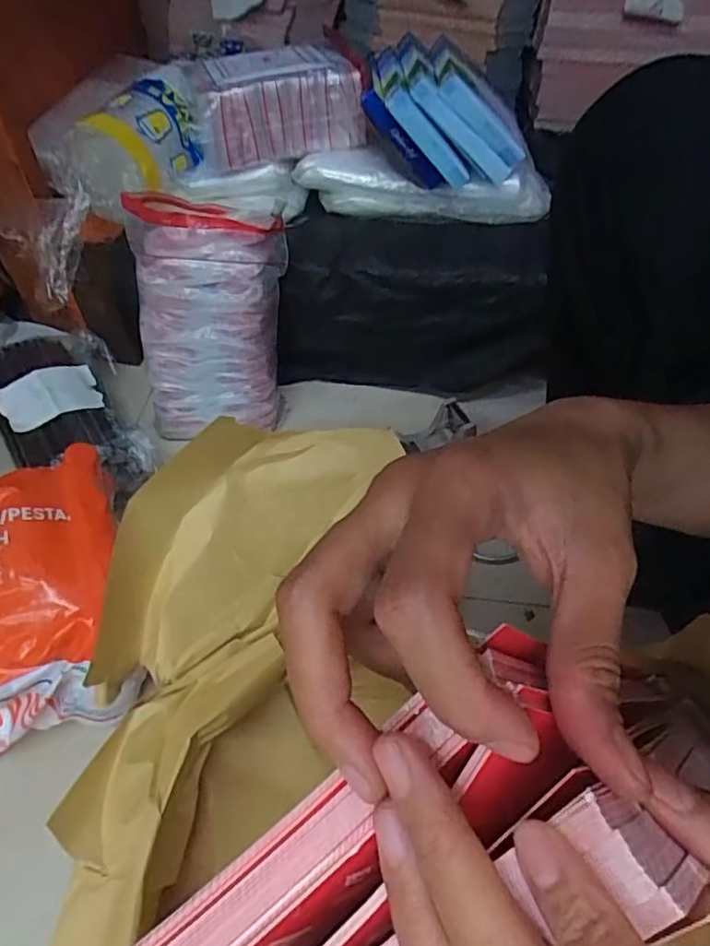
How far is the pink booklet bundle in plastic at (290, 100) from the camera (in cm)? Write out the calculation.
Edge pixels: (197, 119), (362, 93)
True span ~ 18.0 cm
Apparent span = sqrt((362 - 197)**2 + (119 - 93)**2) = 167 px
Focal length ~ 600 px
Depth = focal length * true span / apparent span = 600 * 18.0 / 167 = 64.7 cm
